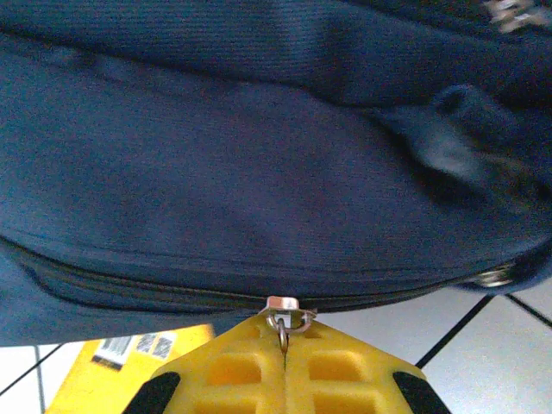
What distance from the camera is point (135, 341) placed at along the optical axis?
0.828 ft

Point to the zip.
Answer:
(129, 289)

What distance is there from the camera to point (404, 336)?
20.4cm

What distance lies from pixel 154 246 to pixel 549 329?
0.687 ft

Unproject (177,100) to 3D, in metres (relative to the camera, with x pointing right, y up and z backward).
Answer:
(-0.025, 0.028, -0.085)

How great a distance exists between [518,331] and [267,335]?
0.572 feet

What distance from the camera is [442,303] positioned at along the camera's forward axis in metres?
0.206

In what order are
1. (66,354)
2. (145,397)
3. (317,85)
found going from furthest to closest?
(66,354) > (317,85) > (145,397)

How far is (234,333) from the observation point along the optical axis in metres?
0.079

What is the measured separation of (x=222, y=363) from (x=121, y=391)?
208mm

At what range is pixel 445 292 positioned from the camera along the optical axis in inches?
8.21

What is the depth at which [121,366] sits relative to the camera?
0.244m

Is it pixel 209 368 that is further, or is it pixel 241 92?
pixel 241 92

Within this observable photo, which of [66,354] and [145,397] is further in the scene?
[66,354]

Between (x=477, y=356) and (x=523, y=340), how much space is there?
0.99 inches

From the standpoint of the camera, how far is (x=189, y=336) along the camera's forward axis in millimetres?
238

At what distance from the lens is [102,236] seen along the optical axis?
0.246 feet

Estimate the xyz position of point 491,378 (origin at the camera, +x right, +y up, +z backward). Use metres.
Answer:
(0.113, -0.088, -0.177)
